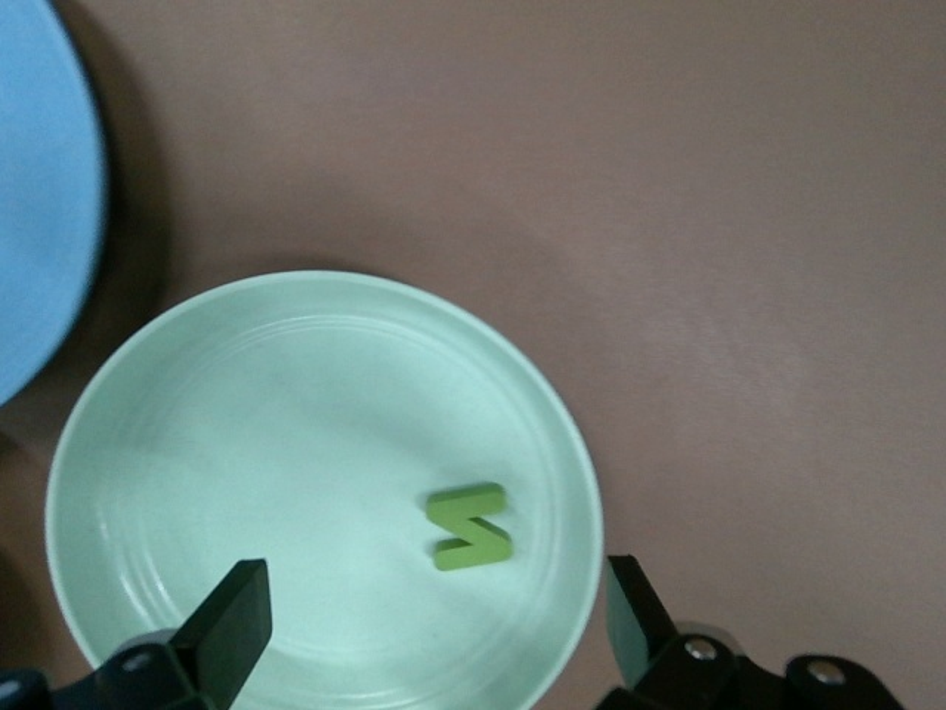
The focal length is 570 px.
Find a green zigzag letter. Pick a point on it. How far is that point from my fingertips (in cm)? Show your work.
Where the fingertips would meet: pixel (438, 565), depth ≈ 16.4 cm
Green zigzag letter: pixel (469, 528), depth ≈ 21.9 cm
Ahead = object depth − fingertip depth = 21.9 − 16.4 = 5.5 cm
Right of the fingertips ≈ 0.8 cm
Down from the fingertips ≈ 0.6 cm
Straight-line distance = √(ahead² + right² + down²) = √(5.5² + 0.8² + 0.6²) = 5.6 cm
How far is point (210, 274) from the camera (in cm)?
21.7
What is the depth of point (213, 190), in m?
0.213
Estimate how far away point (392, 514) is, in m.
0.226
